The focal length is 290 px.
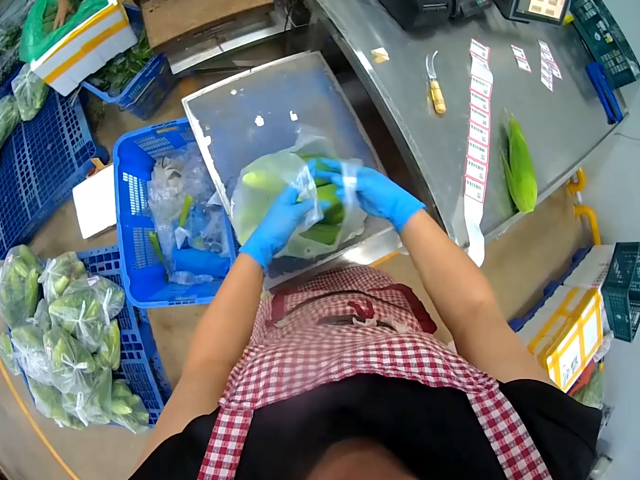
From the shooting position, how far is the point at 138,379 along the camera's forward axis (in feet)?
3.668

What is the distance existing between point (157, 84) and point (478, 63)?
135.4 centimetres

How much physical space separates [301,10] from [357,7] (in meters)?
0.290

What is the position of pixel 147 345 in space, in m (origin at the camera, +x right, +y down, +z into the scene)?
(-0.857, 0.540, 1.205)

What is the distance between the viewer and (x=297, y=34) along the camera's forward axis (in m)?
0.890

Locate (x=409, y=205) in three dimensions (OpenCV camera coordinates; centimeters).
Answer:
(13.8, -5.2, 43.2)

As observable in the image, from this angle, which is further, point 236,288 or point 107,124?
point 107,124

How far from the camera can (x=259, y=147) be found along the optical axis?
749 millimetres

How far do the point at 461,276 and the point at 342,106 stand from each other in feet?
2.079

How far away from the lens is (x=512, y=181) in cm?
61.9

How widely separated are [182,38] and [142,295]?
39.43 inches

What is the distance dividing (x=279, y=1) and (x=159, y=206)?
1.027m

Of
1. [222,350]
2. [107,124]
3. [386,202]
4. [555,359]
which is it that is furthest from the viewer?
[107,124]

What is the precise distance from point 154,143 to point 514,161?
1368 millimetres

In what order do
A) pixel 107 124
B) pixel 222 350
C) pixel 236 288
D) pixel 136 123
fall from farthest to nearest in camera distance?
pixel 136 123
pixel 107 124
pixel 236 288
pixel 222 350

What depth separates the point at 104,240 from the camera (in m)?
1.216

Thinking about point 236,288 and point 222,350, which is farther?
point 236,288

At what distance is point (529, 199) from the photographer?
0.590 m

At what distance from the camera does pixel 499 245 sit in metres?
1.453

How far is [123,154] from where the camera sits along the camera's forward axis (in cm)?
94.6

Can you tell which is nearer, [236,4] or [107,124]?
[236,4]

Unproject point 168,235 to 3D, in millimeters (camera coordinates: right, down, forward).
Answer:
(-679, -18, 1181)

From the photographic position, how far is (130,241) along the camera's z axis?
96.5 centimetres
